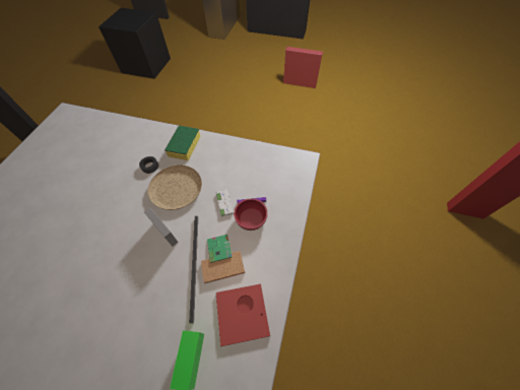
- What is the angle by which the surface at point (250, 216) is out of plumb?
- Approximately 90 deg
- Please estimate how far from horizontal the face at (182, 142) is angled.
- Approximately 0 deg
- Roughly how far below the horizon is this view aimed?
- Approximately 58 deg
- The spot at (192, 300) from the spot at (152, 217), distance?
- Approximately 22 centimeters
